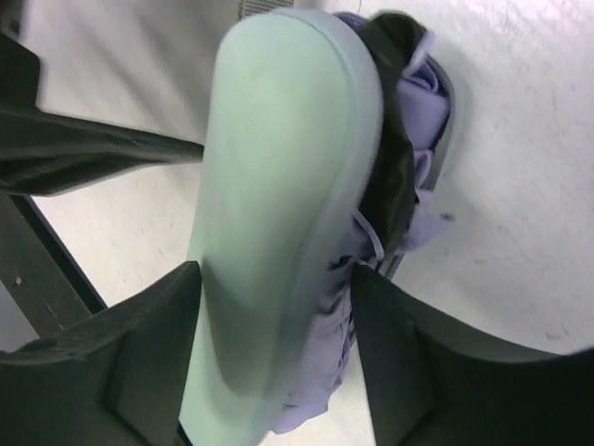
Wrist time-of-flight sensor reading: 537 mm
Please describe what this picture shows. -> A gripper with dark fingers is positioned at an open, rounded case with crumpled material inside, resting on a pale surface.
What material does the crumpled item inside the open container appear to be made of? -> Fabric
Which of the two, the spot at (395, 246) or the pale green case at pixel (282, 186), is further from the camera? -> the spot at (395, 246)
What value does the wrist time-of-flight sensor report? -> 537 mm
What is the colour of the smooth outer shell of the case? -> Pale green
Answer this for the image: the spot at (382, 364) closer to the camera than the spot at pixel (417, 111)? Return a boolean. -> true
